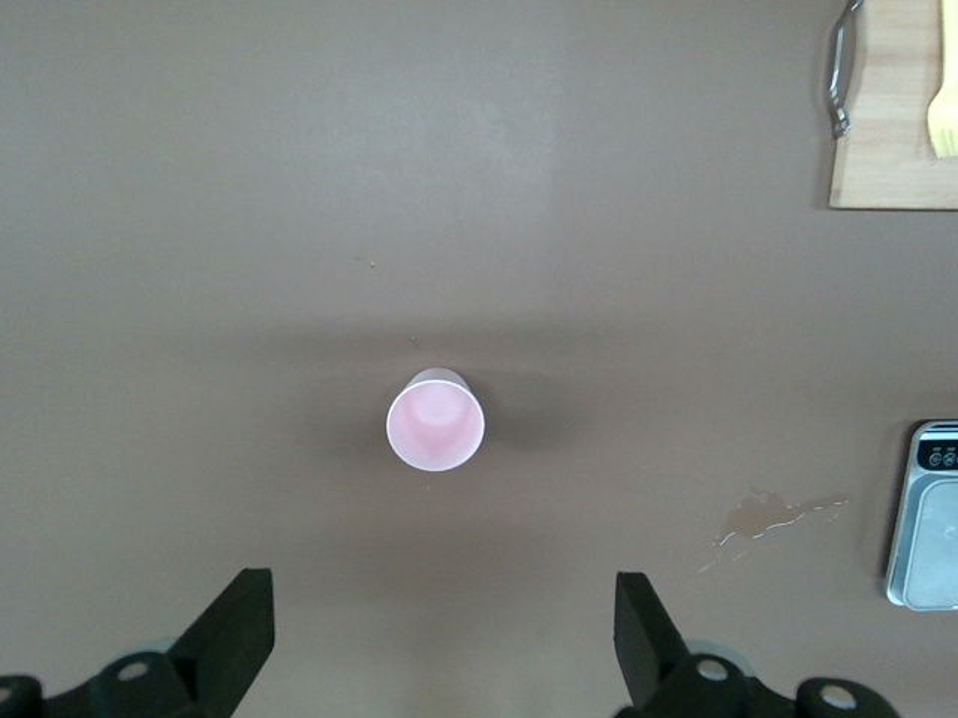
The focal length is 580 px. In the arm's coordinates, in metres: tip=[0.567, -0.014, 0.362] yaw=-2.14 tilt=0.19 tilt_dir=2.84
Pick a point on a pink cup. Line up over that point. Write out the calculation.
Pink cup: at (434, 419)
Where the gripper would land: (450, 325)
Error right in the picture: about -0.018 m
Error up in the picture: about -0.086 m
Picture right, in the arm's axes = (cos(yaw), sin(yaw)) = (cos(-2.14), sin(-2.14)) = (-0.539, -0.842)
Picture up, in the arm's axes = (-sin(yaw), cos(yaw)) = (0.842, -0.539)
Move = error right * picture right + error up * picture up = -0.018 * (-0.539, -0.842) + (-0.086) * (0.842, -0.539) = (-0.063, 0.062) m
Goal = tip + move = (0.567, -0.014) + (-0.063, 0.062) = (0.504, 0.048) m
Length of the move = sqrt((-0.063)^2 + 0.062^2) = 0.088 m
Already lined up (within 0.02 m)? 0.088 >= 0.02, so no
